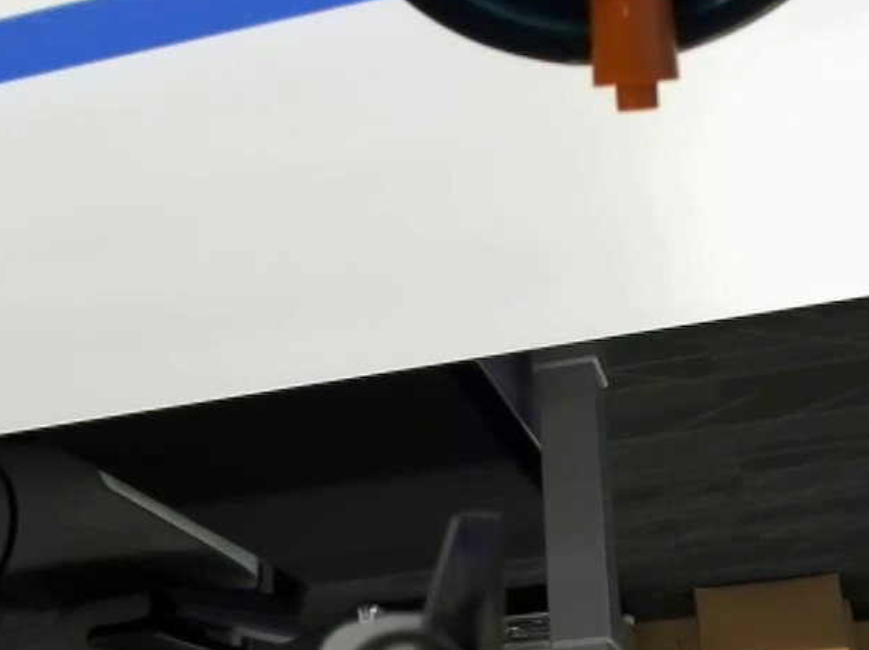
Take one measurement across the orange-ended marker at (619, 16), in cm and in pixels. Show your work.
Physical size: about 1.6 cm
Edges: (590, 18), (673, 13)
Size in pixels = sqrt((673 - 590)^2 + (18 - 13)^2) = 83 px
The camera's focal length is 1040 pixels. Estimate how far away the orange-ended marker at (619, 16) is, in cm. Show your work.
Depth = focal length * physical size / size in pixels = 1040 * 1.6 / 83 = 20.0 cm
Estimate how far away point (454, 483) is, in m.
1.12
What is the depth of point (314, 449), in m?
1.01
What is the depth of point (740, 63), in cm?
35.6
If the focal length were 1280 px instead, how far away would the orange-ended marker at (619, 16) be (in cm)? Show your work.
Depth = focal length * physical size / size in pixels = 1280 * 1.6 / 83 = 24.7 cm
